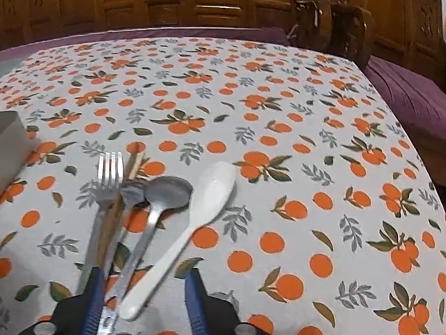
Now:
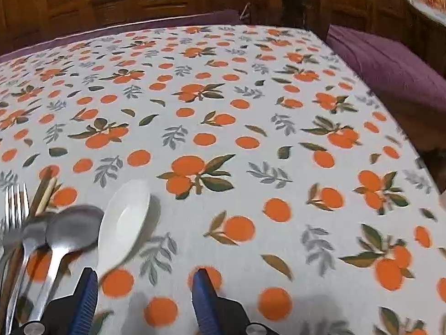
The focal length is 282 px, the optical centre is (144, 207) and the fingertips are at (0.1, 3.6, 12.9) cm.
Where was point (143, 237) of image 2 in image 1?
[226, 206]
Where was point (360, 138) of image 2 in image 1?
[387, 159]
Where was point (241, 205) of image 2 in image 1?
[297, 193]
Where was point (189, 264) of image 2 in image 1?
[260, 229]
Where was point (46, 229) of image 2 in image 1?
[143, 190]
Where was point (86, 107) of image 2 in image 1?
[164, 98]
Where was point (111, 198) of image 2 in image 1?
[201, 173]
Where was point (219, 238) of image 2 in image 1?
[281, 214]
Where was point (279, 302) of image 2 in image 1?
[324, 265]
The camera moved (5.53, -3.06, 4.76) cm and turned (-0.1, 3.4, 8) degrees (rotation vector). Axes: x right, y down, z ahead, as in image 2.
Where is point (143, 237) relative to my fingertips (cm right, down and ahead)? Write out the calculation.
Same point in image 1: (226, 206)
Lens distortion: small
Corrected for the turn = (226, 206) rotated by (0.1, -3.4, -8) degrees = (207, 195)
Shift in x = 207 − 143 = 64 px
Pixels from centre = 207 − 144 = 63 px
Depth = (focal length × move right − pixels from centre × move ahead) ÷ shift = (282 × 5.53 − 63 × 4.76) ÷ 64 = (1559.46 − 299.88) ÷ 64 = 1259.58 ÷ 64 = 19.7 cm
Right of the camera = (x − centre x) × depth ÷ focal length = (143 − 144) × 19.7 ÷ 282 = -0.1 cm
Down from the camera = (y − centre y) × depth ÷ focal length = (237 − 207) × 19.7 ÷ 282 = 2.1 cm
From the fingertips = (right, down, depth) − fingertips = (-0.1, 2.1, 19.7) − (0.1, 3.6, 12.9) = (-0.2, -1.5, 6.8) cm
Would closing now pinch that exact spot? no
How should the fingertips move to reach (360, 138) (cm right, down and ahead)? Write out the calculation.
Same point in image 1: (387, 159)
Lens distortion: too large to triangulate
Estimated depth ≈ 21.6 cm
Right of the camera ≈ 21.9 cm
Down from the camera ≈ -7.0 cm
From the fingertips = (right, down, depth) − fingertips = (21.9, -7.0, 21.6) − (0.1, 3.6, 12.9) = (21.8, -10.6, 8.7) cm
Would closing now pinch that exact spot? no
